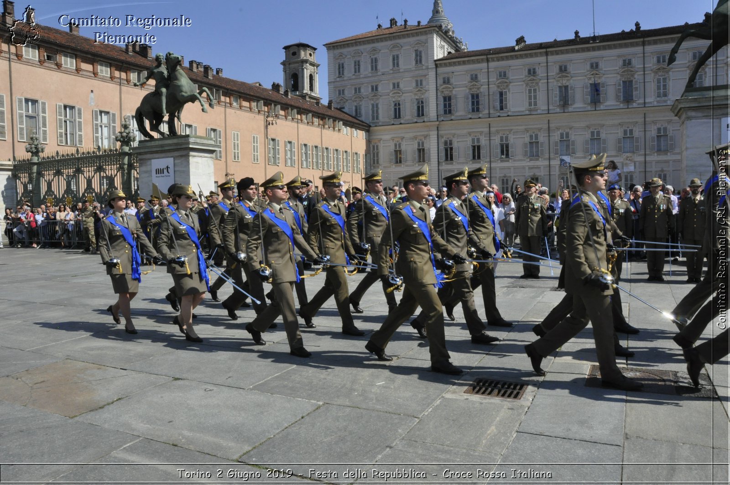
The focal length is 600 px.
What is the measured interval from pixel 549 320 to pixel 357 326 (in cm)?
271

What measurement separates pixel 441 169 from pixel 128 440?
57.1 metres

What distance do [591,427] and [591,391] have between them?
2.83 ft

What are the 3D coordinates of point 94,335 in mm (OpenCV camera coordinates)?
(-3529, 1213, 7883)

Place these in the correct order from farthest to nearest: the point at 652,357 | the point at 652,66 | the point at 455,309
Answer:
the point at 652,66 → the point at 455,309 → the point at 652,357

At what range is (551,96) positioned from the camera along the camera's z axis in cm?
5659

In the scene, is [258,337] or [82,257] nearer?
[258,337]

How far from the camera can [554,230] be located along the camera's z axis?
17172 mm

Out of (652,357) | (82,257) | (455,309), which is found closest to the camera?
(652,357)

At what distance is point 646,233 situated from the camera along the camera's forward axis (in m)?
12.8

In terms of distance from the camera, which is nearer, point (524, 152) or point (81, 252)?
point (81, 252)

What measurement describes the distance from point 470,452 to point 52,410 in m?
3.45

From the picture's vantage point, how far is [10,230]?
80.9ft

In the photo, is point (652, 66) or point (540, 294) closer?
point (540, 294)

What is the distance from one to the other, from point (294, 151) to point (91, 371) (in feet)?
142

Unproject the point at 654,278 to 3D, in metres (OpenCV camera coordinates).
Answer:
(5.73, 0.71, 11.96)

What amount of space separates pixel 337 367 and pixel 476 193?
311cm

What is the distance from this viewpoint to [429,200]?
1351 cm

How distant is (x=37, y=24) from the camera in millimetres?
31109

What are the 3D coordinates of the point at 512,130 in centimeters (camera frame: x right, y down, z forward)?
(1414, -1075, 5794)

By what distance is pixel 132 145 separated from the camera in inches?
1153

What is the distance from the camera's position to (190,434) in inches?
175

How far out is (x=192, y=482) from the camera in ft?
12.2
